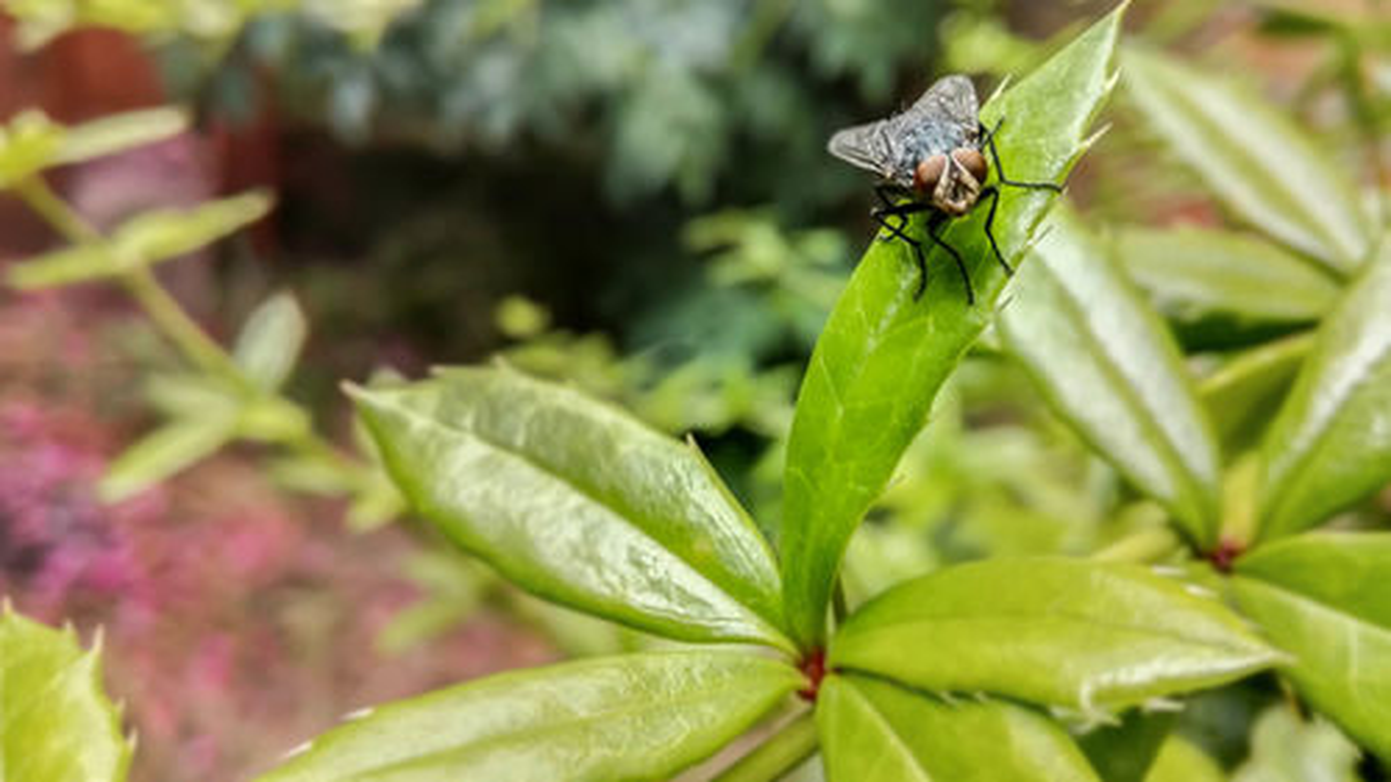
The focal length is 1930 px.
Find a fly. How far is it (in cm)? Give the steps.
Location: (933, 168)
Edges: (908, 109), (975, 301)
Size in pixels = sqrt((975 - 908)**2 + (301 - 109)**2) = 203 px
True size ~ 1.1 cm
Distance from the camera = focal length * true size / size in pixels = 1930 * 1.1 / 203 = 10.5 cm
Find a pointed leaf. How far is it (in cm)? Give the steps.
Location: (577, 502)
Edges: (354, 391), (777, 608)
Size in pixels = sqrt((777 - 354)**2 + (608 - 391)**2) = 475 px
True size ~ 2.3 cm
Distance from the camera = focal length * true size / size in pixels = 1930 * 2.3 / 475 = 9.3 cm
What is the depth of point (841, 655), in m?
0.089
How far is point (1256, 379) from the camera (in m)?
0.121
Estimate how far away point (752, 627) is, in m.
0.090
